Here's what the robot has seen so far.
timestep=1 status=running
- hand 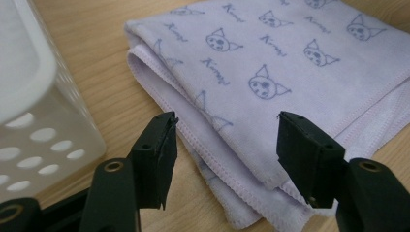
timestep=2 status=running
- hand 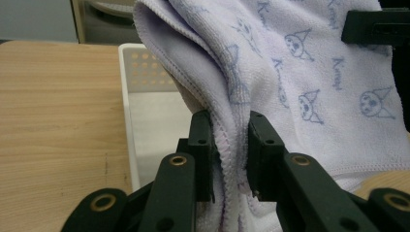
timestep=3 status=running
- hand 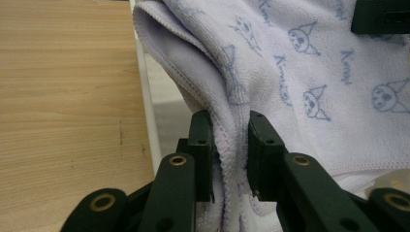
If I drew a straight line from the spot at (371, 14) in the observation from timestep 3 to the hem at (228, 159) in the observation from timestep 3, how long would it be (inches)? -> That's roughly 5.9 inches.
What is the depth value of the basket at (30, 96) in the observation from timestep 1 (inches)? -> It's 2.7 inches away.
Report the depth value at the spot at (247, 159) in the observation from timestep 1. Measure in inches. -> Roughly 4.6 inches.
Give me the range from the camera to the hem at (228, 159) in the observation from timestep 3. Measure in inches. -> About 3.5 inches from the camera.
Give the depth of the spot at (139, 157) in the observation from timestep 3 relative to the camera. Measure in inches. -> 8.2 inches, roughly.
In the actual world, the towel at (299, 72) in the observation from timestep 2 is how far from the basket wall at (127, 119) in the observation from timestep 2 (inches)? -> Best guess: 6.3 inches.
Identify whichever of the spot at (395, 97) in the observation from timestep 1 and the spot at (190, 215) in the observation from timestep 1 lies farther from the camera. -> The spot at (395, 97) in the observation from timestep 1 sits farther back.
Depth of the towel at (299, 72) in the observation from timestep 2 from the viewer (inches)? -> The towel at (299, 72) in the observation from timestep 2 sits about 6.5 inches away.
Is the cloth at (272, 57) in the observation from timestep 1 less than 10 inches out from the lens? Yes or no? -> Yes.
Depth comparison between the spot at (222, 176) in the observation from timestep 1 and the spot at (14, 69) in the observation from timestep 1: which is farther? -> The spot at (14, 69) in the observation from timestep 1 is farther.
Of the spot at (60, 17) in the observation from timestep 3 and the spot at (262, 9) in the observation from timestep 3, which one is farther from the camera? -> The farther one is the spot at (60, 17) in the observation from timestep 3.
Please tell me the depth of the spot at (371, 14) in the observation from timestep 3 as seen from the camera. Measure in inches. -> Estimated at 5.7 inches.
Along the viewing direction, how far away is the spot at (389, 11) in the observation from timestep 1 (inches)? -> It's about 9.6 inches away.
